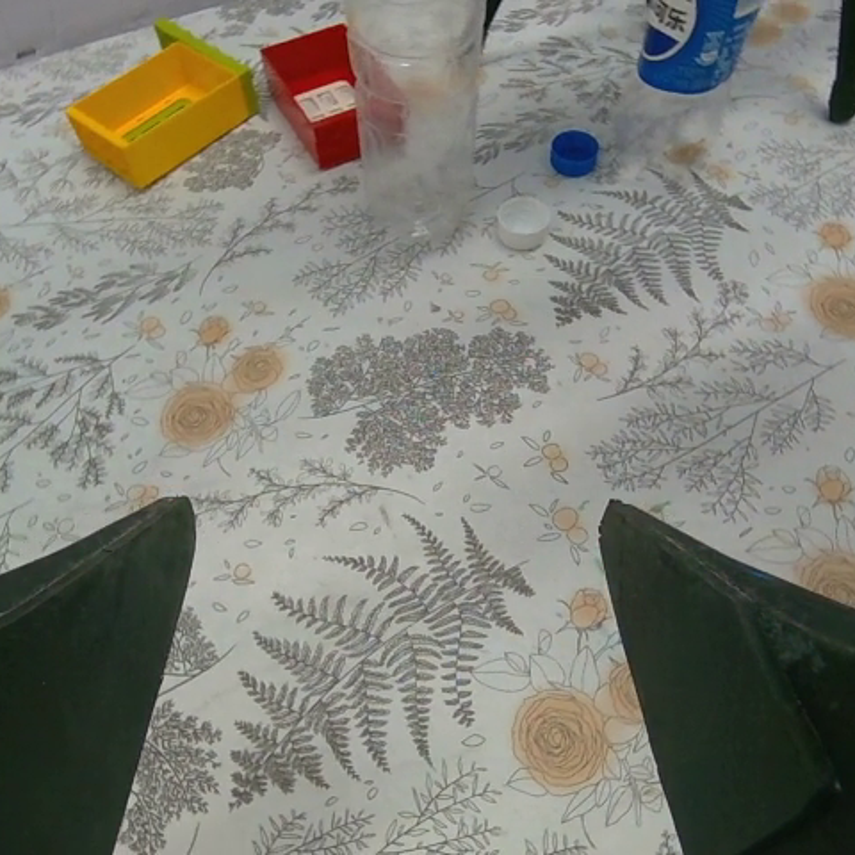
<question>How far ahead of the fingertips, in the direction they point, is the red box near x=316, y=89 (m)?</question>
<answer>Around 0.428 m</answer>
<question>how far sideways is the Pepsi bottle from the tool tip
(Unit: m)</question>
<answer>0.149 m right</answer>
<question>For this image, determine the depth of the Pepsi bottle. (Unit: m)</question>
<answer>Around 0.357 m</answer>
